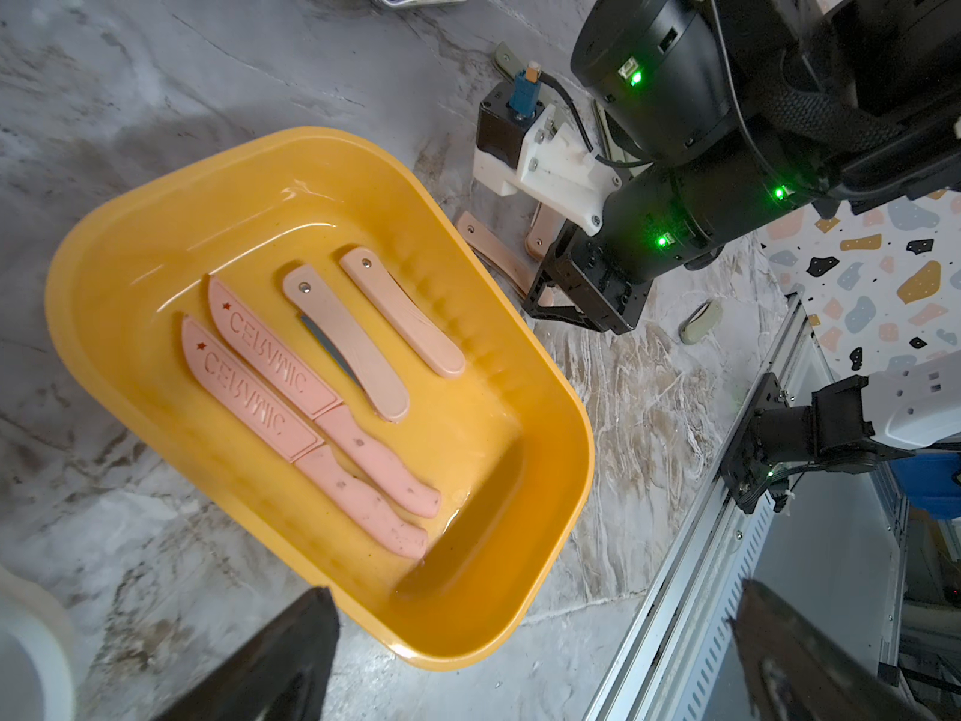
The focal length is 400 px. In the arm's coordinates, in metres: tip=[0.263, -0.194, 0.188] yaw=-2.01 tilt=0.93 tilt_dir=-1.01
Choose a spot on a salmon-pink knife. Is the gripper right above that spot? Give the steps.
Salmon-pink knife: pixel (220, 371)
Spot straight below the gripper: (355, 540)
Error right in the image ≈ -0.075 m
Error up in the image ≈ 0.080 m
Image right, in the arm's axes = (cos(yaw), sin(yaw)) = (cos(-2.01), sin(-2.01)) = (-0.425, -0.905)
Image up, in the arm's axes = (-sin(yaw), cos(yaw)) = (0.905, -0.425)
Move = error right × image right + error up × image up = -0.075 × (-0.425, -0.905) + 0.080 × (0.905, -0.425) = (0.104, 0.034) m
Target = tip + move = (0.263, -0.194) + (0.104, 0.034) = (0.367, -0.160) m
Distance to move = √(0.104² + 0.034²) = 0.109 m
Lined up (within 0.02 m)? 0.109 ≥ 0.02, so no
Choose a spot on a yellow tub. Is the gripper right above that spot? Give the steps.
Yellow tub: pixel (308, 193)
Spot straight below the gripper: (355, 540)
Error right in the image ≈ -0.053 m
Error up in the image ≈ 0.173 m
Image right, in the arm's axes = (cos(yaw), sin(yaw)) = (cos(-2.01), sin(-2.01)) = (-0.425, -0.905)
Image up, in the arm's axes = (-sin(yaw), cos(yaw)) = (0.905, -0.425)
Move = error right × image right + error up × image up = -0.053 × (-0.425, -0.905) + 0.173 × (0.905, -0.425) = (0.179, -0.026) m
Target = tip + move = (0.263, -0.194) + (0.179, -0.026) = (0.442, -0.220) m
Distance to move = √(0.179² + (-0.026)²) = 0.181 m
Lined up (within 0.02 m)? 0.181 ≥ 0.02, so no
